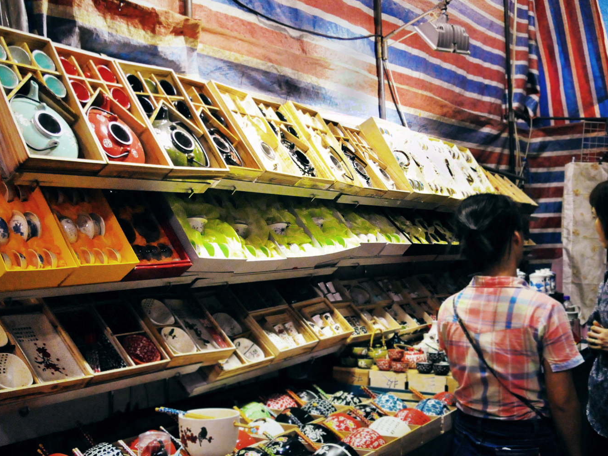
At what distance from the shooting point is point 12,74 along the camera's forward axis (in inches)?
68.6

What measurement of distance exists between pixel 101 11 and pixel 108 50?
176 mm

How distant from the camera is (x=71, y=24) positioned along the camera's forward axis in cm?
242

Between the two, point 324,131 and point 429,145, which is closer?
point 324,131

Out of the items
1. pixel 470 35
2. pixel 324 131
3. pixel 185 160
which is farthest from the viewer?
pixel 470 35

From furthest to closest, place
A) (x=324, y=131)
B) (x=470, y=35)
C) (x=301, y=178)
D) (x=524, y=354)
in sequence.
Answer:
(x=470, y=35) → (x=324, y=131) → (x=301, y=178) → (x=524, y=354)

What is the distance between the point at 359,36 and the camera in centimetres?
453

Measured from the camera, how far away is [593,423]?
2.22 m

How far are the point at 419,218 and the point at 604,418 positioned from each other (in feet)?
6.89

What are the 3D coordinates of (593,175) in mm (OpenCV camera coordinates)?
(2903, -528, 5420)

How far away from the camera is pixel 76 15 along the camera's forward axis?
242 cm

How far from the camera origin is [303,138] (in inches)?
117

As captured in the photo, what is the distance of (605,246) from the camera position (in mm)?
2344

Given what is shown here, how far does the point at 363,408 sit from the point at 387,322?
1.12m

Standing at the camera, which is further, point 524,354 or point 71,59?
point 71,59

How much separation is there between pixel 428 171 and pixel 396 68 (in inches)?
60.4

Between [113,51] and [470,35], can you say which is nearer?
[113,51]

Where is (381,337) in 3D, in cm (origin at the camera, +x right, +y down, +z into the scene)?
(50, 70, 346)

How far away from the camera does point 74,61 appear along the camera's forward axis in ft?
6.71

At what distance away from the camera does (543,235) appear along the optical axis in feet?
21.6

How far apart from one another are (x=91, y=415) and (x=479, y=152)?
514 cm

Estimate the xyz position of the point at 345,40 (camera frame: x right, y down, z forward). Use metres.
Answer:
(0.33, -1.52, 4.37)

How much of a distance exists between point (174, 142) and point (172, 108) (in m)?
0.20
